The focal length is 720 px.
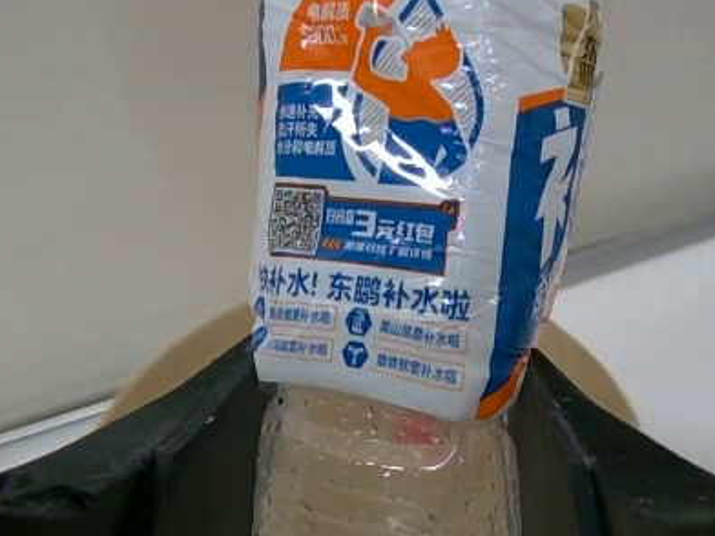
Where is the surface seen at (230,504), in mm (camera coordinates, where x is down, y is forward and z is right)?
(37, 115, -20)

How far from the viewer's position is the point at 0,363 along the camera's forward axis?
1.905 feet

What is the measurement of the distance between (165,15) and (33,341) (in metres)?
0.285

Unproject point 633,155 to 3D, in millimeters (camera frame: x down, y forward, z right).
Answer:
(-99, 614, 244)

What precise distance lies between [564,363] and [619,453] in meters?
0.225

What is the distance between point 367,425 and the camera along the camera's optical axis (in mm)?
126

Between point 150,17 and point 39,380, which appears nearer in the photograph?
point 150,17

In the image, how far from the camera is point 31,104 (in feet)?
1.473

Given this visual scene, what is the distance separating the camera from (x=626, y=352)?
0.588 meters

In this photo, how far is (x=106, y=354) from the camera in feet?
1.980

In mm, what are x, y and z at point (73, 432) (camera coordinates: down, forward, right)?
(135, 604, -231)

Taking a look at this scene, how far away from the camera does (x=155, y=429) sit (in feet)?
0.318

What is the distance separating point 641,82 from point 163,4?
1.201ft

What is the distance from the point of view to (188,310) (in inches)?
23.48

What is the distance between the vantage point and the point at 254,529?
140 mm

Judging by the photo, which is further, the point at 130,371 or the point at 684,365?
the point at 130,371

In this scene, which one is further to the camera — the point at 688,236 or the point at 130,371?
the point at 688,236

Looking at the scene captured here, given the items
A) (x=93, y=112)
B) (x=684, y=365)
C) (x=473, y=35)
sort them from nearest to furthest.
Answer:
(x=473, y=35) < (x=93, y=112) < (x=684, y=365)

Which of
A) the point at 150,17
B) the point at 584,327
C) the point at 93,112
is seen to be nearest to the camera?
the point at 150,17

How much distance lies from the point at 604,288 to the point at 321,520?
0.556m

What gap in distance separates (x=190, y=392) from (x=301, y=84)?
5.1 centimetres

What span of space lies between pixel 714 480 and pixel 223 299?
0.545 meters

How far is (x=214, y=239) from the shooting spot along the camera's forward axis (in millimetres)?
555
